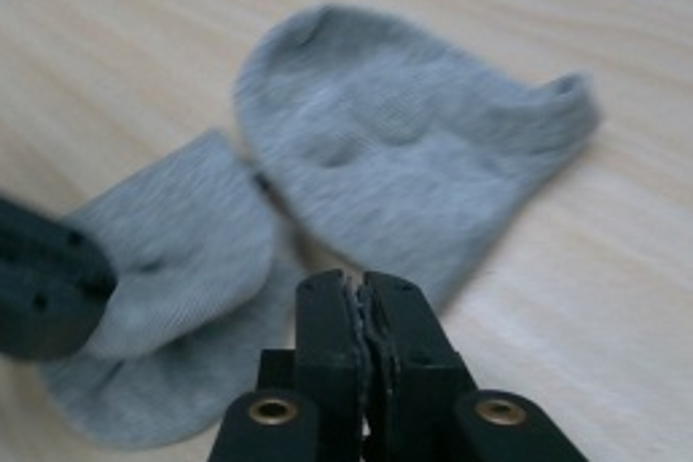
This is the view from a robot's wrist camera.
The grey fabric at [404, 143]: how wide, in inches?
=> 3.6 in.
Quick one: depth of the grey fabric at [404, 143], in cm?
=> 17.2 cm.
